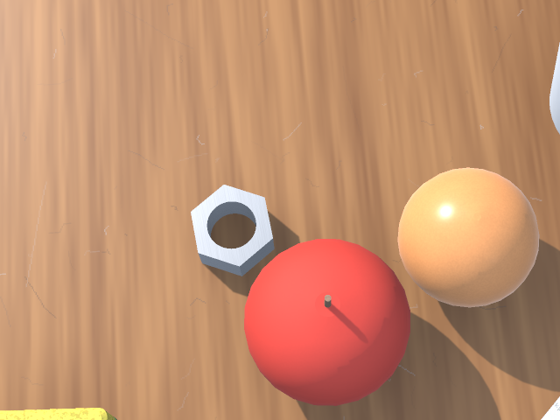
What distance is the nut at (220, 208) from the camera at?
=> 18.8 inches.
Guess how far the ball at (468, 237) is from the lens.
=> 16.7 inches.
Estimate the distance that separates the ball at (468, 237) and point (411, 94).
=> 4.0 inches.
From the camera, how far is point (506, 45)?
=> 20.0 inches.
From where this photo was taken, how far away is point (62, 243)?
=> 19.2 inches.
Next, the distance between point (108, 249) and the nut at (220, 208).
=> 2.1 inches.
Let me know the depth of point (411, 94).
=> 19.8 inches.
